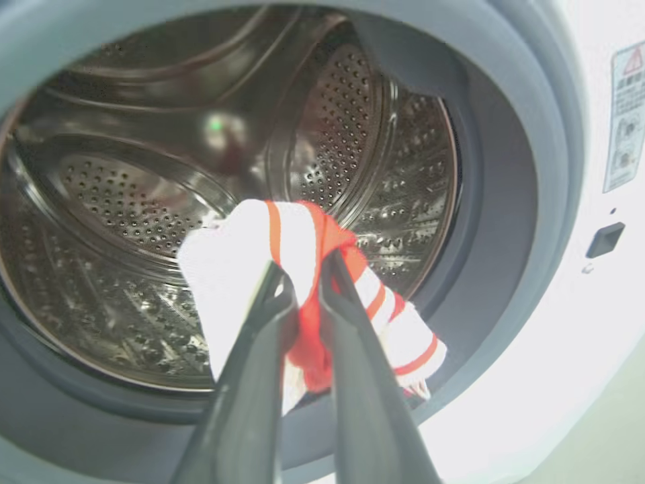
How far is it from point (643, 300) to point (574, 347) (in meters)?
0.060

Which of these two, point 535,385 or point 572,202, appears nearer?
point 572,202

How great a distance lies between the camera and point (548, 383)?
0.284 m

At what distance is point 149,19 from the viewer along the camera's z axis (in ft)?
0.273

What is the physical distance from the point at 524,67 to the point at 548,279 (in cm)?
13.8

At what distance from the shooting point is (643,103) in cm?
14.8

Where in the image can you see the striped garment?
(370, 295)

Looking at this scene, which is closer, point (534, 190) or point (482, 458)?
point (534, 190)

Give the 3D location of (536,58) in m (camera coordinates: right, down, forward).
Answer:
(0.078, -0.067, 0.119)

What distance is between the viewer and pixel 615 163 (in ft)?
0.548

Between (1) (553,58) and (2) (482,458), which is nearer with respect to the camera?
(1) (553,58)

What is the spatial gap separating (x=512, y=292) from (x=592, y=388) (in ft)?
0.438

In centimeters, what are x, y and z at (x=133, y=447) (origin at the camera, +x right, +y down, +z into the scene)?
(-12.5, 13.6, 21.5)

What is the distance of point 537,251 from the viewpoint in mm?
206

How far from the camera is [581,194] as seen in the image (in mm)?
173

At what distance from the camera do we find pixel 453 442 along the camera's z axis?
310 mm

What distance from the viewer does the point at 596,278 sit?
0.220 meters
